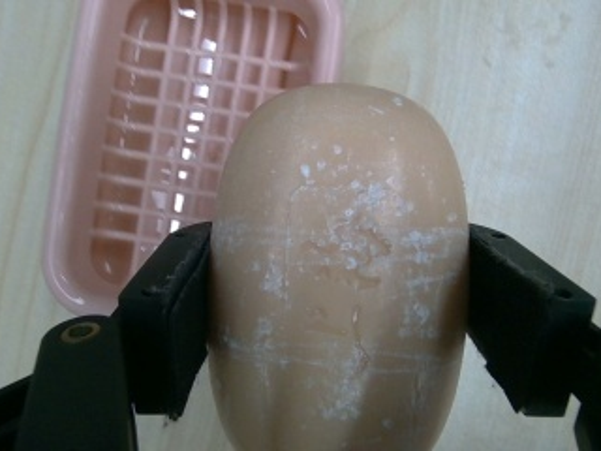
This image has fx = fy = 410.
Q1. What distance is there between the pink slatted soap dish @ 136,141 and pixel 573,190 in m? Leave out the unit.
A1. 0.167

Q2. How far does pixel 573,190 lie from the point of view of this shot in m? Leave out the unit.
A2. 0.154

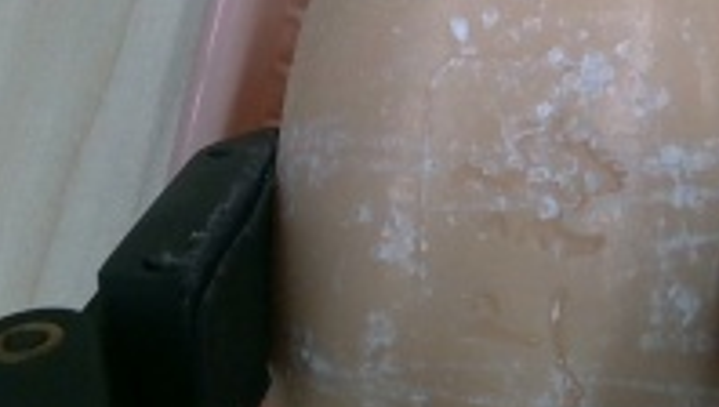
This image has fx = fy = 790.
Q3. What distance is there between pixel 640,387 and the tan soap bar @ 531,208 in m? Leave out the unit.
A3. 0.020

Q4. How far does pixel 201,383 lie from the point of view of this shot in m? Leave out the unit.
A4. 0.071

